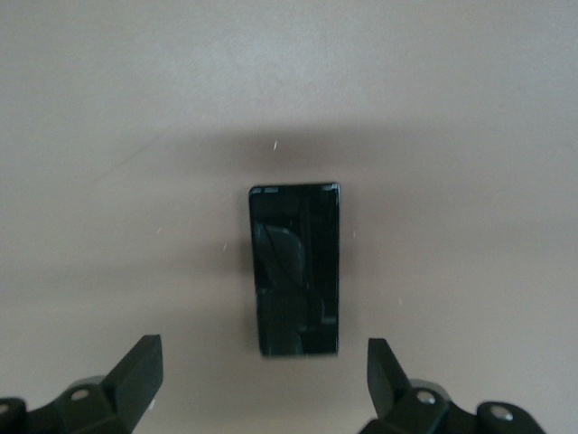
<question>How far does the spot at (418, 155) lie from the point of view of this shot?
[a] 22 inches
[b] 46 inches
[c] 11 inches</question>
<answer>c</answer>
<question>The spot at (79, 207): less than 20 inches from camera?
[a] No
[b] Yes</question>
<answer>b</answer>
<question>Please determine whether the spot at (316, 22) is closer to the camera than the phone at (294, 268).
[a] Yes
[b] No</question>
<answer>a</answer>
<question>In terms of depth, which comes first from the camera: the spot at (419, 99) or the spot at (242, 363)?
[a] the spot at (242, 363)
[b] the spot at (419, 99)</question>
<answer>b</answer>
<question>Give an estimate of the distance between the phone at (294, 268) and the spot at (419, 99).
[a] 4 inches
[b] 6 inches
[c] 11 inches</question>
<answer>b</answer>
